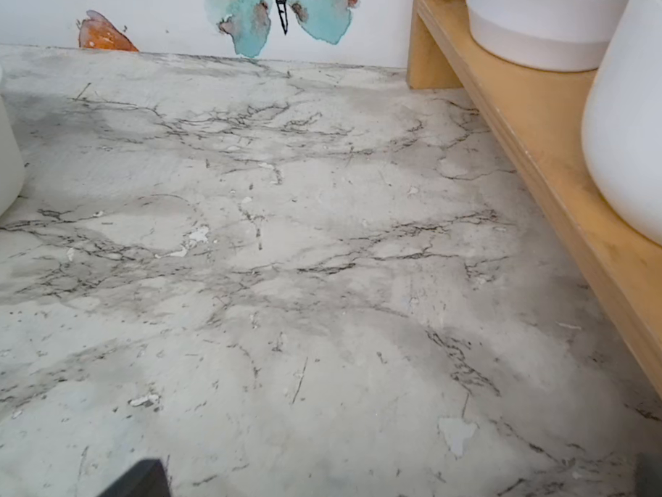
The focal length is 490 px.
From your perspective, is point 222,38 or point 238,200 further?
point 222,38

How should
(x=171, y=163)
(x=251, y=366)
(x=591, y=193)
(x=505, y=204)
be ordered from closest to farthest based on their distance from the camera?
1. (x=591, y=193)
2. (x=251, y=366)
3. (x=505, y=204)
4. (x=171, y=163)

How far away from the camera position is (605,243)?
0.538 ft

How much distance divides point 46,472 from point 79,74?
1.002ft

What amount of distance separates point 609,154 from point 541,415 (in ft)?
0.348

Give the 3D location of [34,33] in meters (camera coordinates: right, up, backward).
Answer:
(-0.255, 0.177, -0.449)

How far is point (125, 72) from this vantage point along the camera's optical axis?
1.335 ft

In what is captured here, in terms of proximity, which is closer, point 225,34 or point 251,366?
point 251,366

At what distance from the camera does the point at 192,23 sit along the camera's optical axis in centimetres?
42.7

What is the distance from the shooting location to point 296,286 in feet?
0.823

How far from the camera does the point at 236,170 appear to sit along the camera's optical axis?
319 millimetres

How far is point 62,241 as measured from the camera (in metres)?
0.276

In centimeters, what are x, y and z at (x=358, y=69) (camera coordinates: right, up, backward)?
(2.6, 14.7, -41.7)

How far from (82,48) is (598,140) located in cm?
42.4

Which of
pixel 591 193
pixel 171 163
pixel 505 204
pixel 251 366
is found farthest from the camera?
pixel 171 163

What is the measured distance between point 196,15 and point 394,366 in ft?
1.123

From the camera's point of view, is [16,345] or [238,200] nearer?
[16,345]

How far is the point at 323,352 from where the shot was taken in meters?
0.226

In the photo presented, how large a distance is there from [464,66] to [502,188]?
0.081m

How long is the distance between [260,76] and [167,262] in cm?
20.0

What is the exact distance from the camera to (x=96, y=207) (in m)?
0.294

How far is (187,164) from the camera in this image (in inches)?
12.72

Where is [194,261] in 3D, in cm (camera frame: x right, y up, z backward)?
(-6.8, -0.5, -26.4)
